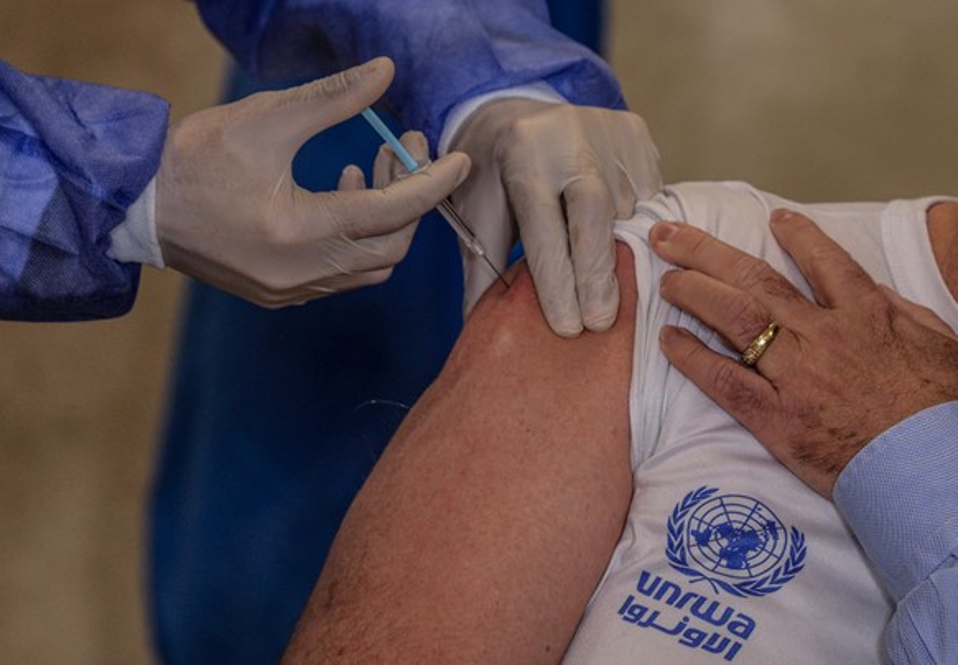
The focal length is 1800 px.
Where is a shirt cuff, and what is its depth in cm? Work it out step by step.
Location: (488, 97)
Edges: (443, 127), (548, 84)
Size in pixels = sqrt((548 - 443)^2 + (127 - 84)^2) = 113 px
Physical size: about 6.6 cm
Depth = focal length * physical size / size in pixels = 1800 * 6.6 / 113 = 105.1 cm
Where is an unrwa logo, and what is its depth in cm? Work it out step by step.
Location: (733, 544)
Edges: (669, 520), (804, 567)
Size in pixels = sqrt((804 - 669)^2 + (567 - 520)^2) = 143 px
Physical size: about 6.7 cm
Depth = focal length * physical size / size in pixels = 1800 * 6.7 / 143 = 84.3 cm
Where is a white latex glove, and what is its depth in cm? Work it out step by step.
Location: (279, 216)
Edges: (157, 209), (466, 173)
Size in pixels = sqrt((466 - 157)^2 + (209 - 173)^2) = 311 px
Physical size: about 16.0 cm
Depth = focal length * physical size / size in pixels = 1800 * 16.0 / 311 = 92.6 cm
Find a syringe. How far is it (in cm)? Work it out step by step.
Location: (443, 204)
Edges: (366, 109), (507, 285)
Size in pixels = sqrt((507 - 366)^2 + (285 - 109)^2) = 226 px
Physical size: about 12.0 cm
Depth = focal length * physical size / size in pixels = 1800 * 12.0 / 226 = 95.6 cm
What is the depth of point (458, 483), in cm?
86.1
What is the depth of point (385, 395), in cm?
102.6
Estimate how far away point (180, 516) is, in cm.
101.9
